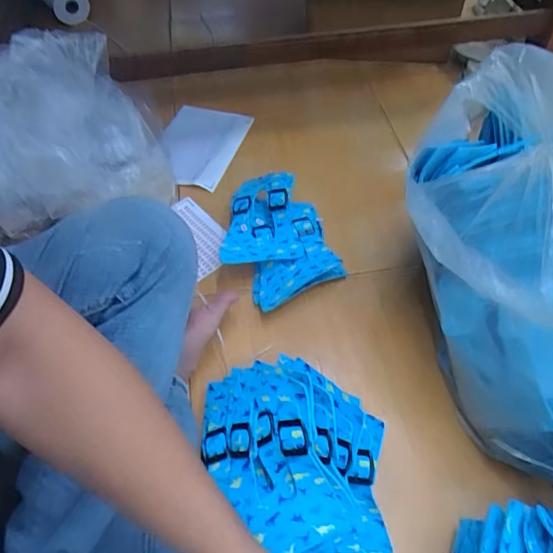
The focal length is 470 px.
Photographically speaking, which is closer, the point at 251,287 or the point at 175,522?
the point at 175,522

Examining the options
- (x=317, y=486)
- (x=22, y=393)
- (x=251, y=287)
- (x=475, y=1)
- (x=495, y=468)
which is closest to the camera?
(x=22, y=393)

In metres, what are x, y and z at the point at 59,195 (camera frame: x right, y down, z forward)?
(-0.298, -0.112, 0.647)

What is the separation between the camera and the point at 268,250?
66.1cm

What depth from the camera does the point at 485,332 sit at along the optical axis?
1.603 ft

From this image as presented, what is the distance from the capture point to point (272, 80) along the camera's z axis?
95.4 cm

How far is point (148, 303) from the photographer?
446 millimetres

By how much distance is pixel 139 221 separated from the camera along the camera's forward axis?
44.9 centimetres

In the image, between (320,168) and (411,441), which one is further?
(320,168)

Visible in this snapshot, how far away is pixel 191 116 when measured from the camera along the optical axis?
90.8 centimetres

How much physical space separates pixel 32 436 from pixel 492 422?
410 mm

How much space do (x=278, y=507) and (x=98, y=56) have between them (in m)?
0.599

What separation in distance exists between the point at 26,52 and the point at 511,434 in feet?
2.276

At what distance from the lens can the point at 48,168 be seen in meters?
0.622

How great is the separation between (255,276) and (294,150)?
0.297 m

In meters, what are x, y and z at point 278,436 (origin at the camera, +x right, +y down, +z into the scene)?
(0.001, 0.151, 0.461)

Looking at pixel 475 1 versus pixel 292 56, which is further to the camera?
pixel 475 1

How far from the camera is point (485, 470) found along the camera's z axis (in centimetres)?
54.2

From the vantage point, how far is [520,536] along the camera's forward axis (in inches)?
16.04

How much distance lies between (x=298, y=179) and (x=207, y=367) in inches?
16.18

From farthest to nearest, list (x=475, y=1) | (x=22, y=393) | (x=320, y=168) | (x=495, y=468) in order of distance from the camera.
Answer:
(x=475, y=1) > (x=320, y=168) > (x=495, y=468) > (x=22, y=393)

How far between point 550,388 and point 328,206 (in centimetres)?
49.7

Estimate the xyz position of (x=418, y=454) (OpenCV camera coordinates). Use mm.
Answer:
(162, 201, 554)
